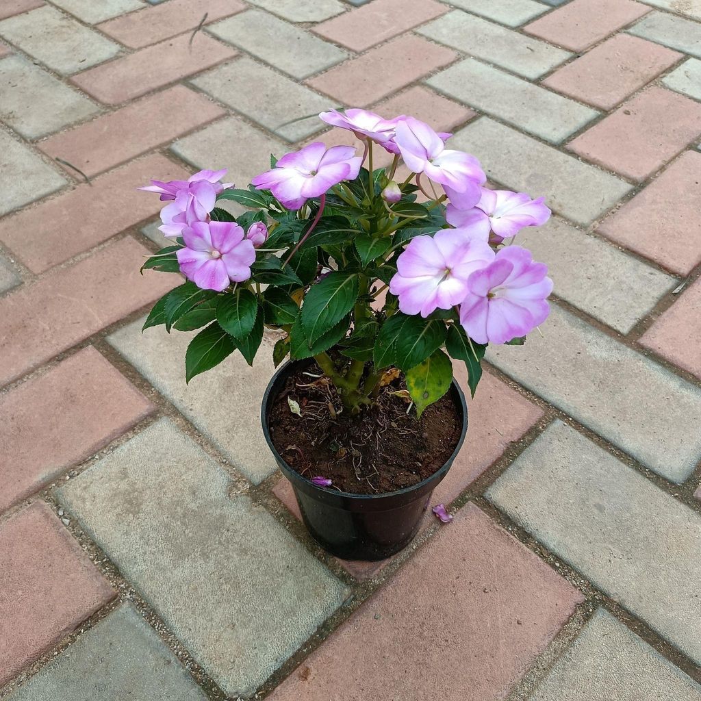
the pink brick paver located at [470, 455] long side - 21 cm
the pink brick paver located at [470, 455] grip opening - 10 cm
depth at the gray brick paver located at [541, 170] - 116 cm
